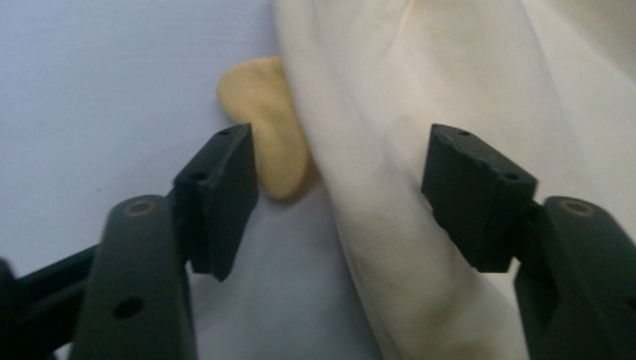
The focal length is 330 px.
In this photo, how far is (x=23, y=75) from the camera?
0.113 metres

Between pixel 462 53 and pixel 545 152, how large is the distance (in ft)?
0.159

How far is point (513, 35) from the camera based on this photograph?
0.125m

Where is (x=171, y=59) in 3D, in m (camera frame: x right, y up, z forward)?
(-0.055, 0.045, 0.121)

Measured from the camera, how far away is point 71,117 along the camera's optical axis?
0.110 meters

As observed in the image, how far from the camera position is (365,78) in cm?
11.2

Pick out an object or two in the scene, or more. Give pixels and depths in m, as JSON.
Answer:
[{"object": "cloth", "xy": [390, 150], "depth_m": 0.105}]

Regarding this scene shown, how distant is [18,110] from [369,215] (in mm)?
122

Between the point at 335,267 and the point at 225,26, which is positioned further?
the point at 225,26

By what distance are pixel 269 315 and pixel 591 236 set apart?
8.3cm

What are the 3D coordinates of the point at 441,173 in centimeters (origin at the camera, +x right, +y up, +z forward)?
(3.5, 0.2, 9.1)

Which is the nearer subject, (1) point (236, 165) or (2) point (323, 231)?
(1) point (236, 165)

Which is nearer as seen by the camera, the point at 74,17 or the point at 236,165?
the point at 236,165

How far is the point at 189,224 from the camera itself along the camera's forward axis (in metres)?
0.069

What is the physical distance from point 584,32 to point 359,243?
0.439ft

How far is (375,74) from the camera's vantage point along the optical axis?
0.372 feet

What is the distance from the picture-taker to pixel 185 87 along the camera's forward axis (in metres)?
0.118

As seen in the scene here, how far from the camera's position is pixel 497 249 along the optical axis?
76mm
